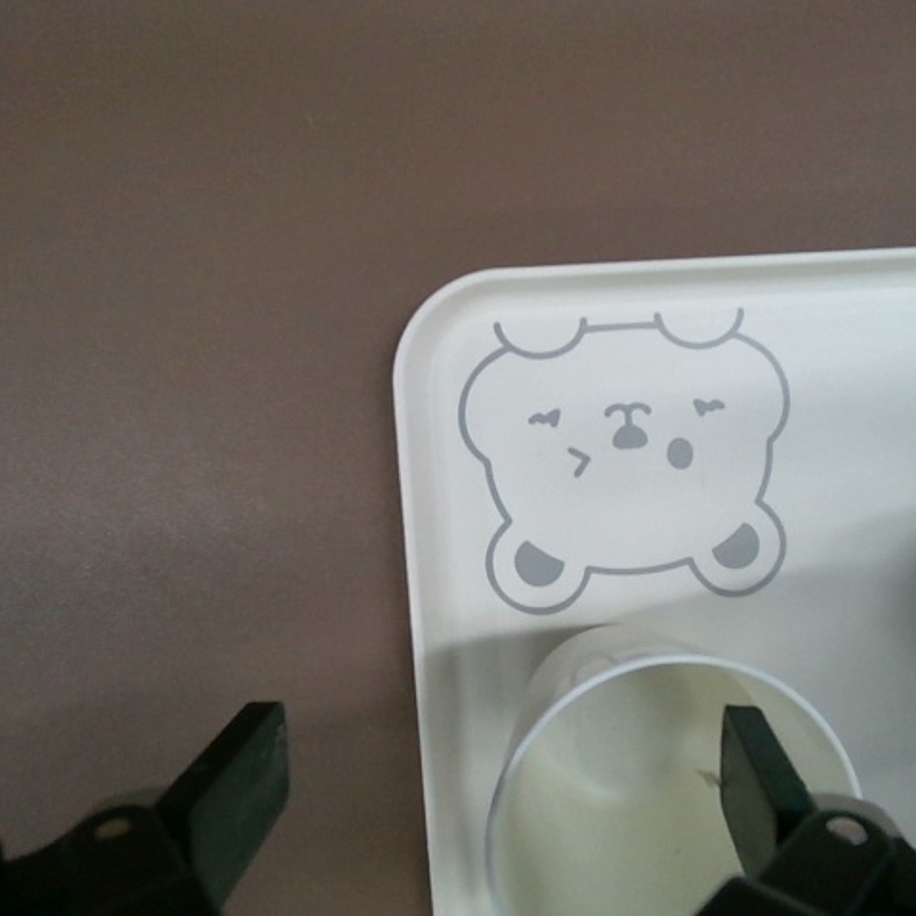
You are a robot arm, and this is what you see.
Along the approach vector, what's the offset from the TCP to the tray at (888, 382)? 0.079 meters
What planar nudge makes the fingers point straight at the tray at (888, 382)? right by 0.118 meters, then up by 0.082 meters
